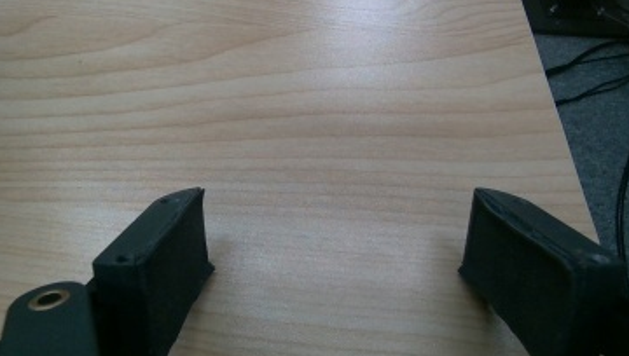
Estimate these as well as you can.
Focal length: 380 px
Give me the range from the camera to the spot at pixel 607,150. Estimated at 98 centimeters.
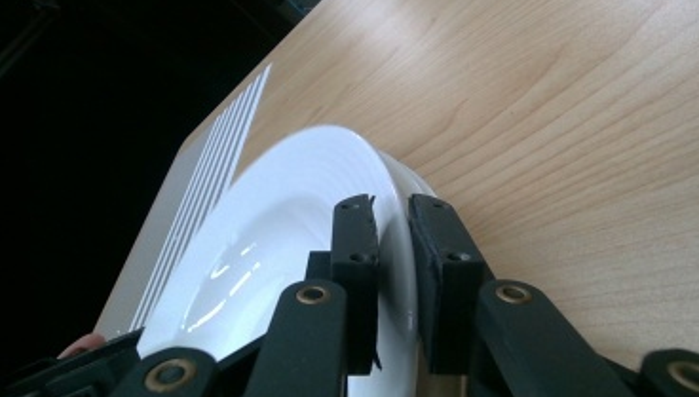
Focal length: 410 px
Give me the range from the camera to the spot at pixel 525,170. Estimated at 16 centimeters.
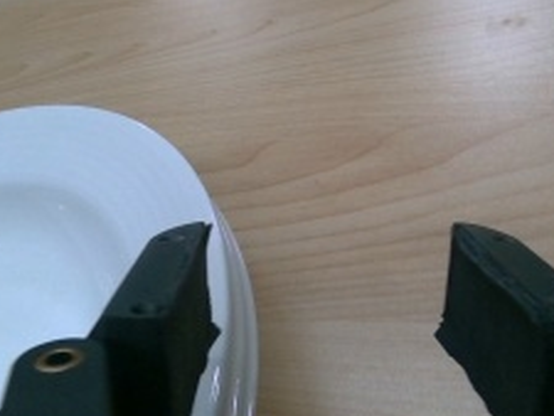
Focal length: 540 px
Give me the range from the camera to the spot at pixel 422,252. Estimated at 18 centimeters.
